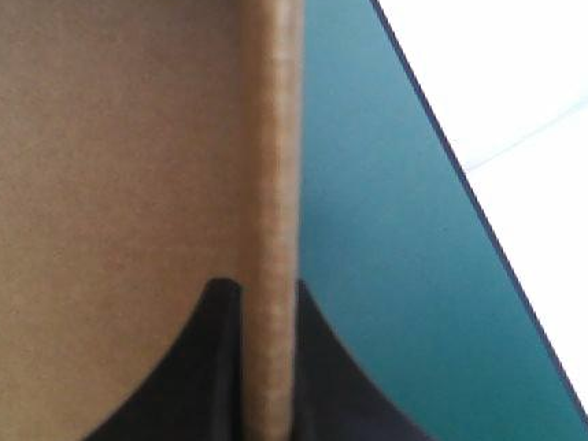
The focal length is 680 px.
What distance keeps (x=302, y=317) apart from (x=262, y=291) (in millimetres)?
26

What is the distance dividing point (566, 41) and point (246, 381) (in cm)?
34.0

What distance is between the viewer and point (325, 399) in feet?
0.28

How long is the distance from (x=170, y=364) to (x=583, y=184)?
0.30m

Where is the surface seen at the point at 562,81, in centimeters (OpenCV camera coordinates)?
(14.4, -7.5, 37.0)

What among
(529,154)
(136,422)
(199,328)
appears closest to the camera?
(136,422)

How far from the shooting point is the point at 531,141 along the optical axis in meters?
0.34

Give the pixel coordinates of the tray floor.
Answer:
[19,197]

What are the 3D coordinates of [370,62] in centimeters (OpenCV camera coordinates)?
(1.5, -3.0, 12.8)

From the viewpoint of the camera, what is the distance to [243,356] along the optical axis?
91 millimetres

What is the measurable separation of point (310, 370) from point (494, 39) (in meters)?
0.31

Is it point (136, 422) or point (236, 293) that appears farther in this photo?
point (236, 293)

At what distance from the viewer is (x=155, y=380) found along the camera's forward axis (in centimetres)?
8.8

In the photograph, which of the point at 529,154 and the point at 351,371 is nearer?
the point at 351,371

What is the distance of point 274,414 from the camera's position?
0.09 metres

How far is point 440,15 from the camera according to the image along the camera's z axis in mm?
357

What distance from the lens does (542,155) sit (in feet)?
1.12

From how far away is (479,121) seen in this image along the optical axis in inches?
14.44
